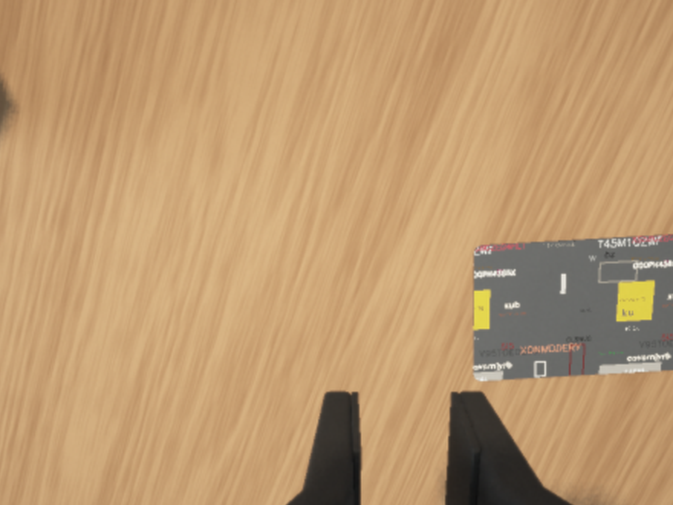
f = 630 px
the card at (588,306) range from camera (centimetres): 23.2
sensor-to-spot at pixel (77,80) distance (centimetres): 21.4
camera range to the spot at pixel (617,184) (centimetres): 22.2
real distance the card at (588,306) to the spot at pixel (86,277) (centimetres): 18.6
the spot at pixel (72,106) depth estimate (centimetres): 21.6
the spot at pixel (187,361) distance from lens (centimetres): 23.9
